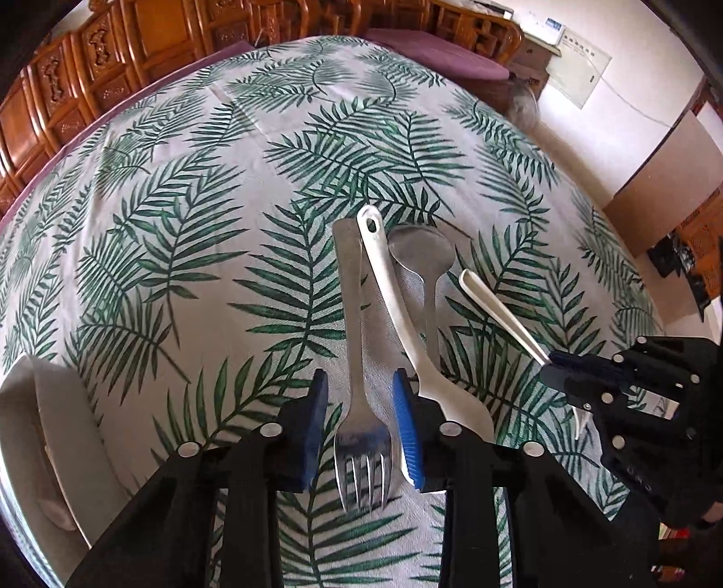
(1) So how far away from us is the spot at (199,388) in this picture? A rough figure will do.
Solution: 134 mm
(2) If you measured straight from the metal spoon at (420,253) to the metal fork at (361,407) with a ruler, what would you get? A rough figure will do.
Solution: 100 mm
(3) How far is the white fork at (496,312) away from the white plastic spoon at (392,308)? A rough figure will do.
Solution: 69 mm
